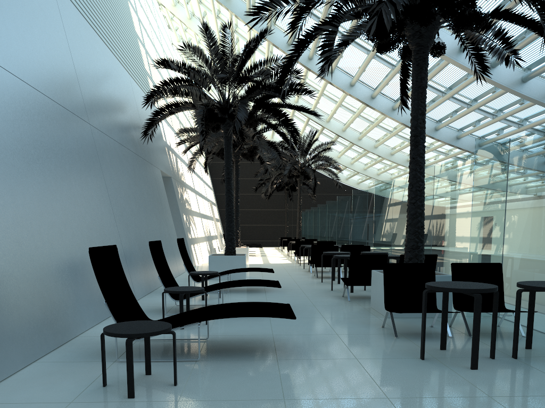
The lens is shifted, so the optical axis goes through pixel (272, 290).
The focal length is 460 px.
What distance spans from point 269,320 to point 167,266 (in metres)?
2.27

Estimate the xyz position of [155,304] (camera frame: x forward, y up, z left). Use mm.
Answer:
(8358, -252, 2114)

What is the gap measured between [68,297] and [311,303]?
4.18 meters

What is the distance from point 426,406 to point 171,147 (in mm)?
16752

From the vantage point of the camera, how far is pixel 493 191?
269 inches

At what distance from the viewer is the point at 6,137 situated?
5.14 metres

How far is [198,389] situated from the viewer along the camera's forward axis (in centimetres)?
386

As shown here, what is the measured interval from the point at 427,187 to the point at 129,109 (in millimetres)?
7699

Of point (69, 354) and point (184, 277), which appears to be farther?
point (184, 277)

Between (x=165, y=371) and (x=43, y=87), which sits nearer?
(x=165, y=371)

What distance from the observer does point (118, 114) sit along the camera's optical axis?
10.6 meters

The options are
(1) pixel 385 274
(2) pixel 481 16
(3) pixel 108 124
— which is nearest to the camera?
(1) pixel 385 274

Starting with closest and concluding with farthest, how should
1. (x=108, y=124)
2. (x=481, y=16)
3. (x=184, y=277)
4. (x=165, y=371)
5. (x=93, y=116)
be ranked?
1. (x=165, y=371)
2. (x=481, y=16)
3. (x=93, y=116)
4. (x=108, y=124)
5. (x=184, y=277)

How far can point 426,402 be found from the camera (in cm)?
357

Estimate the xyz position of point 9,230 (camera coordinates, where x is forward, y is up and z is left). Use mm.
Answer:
(4755, 609, 2697)

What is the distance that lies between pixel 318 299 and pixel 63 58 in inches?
237

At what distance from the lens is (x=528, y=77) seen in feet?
40.2

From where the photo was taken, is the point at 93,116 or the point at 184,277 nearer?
the point at 93,116

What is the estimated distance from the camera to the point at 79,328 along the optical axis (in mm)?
5917

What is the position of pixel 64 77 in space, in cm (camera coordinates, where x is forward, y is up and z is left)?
(749, 343, 336)

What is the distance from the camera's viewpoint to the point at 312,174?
24.0 meters

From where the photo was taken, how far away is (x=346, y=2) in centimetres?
619

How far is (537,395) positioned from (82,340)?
4.78 meters
